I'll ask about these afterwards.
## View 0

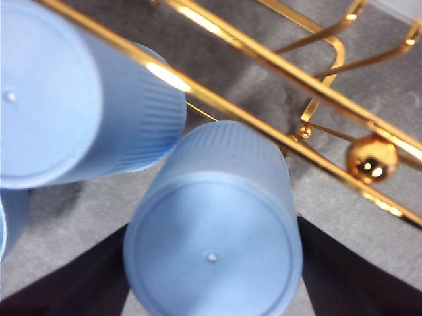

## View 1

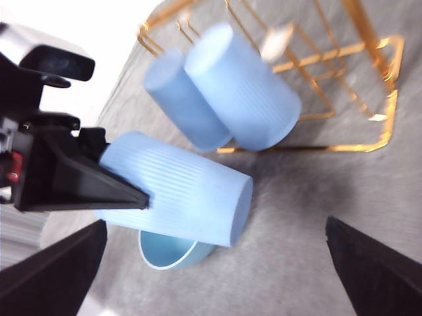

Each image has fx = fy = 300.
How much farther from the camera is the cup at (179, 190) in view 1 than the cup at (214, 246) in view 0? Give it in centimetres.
10.6

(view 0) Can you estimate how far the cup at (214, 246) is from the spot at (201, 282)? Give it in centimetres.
1.3

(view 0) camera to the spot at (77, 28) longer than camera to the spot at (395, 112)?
no

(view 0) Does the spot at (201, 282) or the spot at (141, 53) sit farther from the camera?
spot at (141, 53)

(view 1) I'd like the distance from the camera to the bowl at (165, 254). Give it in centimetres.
36.6

